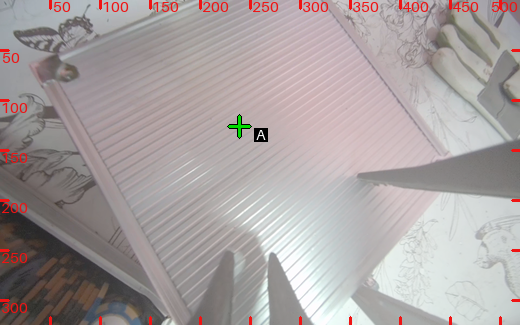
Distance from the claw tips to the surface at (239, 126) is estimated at 7.3 cm.
